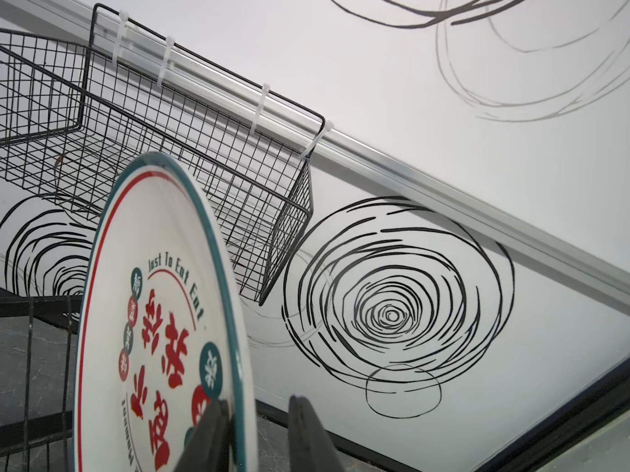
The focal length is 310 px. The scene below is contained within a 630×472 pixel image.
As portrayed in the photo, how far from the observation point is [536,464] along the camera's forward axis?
1.807 ft

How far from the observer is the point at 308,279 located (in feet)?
1.491

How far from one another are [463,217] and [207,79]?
317mm

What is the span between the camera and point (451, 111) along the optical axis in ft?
1.204

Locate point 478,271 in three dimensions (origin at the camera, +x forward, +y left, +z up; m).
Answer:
(0.452, -0.209, -0.044)

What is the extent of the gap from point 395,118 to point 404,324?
0.277 m

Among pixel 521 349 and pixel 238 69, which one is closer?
pixel 238 69

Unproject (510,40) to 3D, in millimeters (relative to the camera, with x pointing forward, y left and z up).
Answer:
(344, -186, 180)

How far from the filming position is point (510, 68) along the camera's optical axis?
0.353 m

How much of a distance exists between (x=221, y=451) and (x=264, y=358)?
464 mm

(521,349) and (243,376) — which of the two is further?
(521,349)

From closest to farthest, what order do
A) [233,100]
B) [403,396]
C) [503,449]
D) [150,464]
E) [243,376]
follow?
[243,376], [150,464], [233,100], [403,396], [503,449]

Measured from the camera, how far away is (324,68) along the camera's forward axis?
34.1 cm

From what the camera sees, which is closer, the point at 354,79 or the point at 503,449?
the point at 354,79

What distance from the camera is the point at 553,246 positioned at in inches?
16.03

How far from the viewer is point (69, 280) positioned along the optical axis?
436 millimetres

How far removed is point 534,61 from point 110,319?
1.439 feet

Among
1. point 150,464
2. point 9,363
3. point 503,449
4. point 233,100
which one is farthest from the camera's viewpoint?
point 503,449

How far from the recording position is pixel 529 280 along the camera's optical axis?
458mm

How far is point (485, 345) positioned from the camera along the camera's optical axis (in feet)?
1.643

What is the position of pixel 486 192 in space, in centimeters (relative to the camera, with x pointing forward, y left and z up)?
(40.4, -19.6, 4.7)

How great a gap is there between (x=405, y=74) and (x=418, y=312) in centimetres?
29.9

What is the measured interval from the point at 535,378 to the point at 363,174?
0.411 meters
